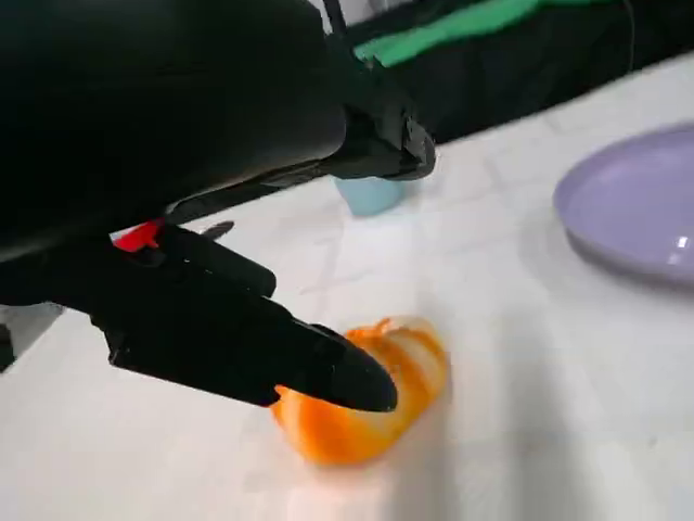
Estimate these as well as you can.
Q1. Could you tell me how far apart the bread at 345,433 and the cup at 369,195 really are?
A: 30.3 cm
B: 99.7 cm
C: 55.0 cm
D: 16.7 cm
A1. A

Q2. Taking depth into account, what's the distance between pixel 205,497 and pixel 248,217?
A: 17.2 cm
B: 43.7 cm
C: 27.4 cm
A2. B

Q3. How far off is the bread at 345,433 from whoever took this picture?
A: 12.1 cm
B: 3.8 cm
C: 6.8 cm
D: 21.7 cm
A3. D

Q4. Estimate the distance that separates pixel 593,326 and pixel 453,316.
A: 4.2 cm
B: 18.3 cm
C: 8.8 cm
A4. C

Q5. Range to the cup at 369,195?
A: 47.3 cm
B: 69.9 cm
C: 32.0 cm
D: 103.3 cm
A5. A

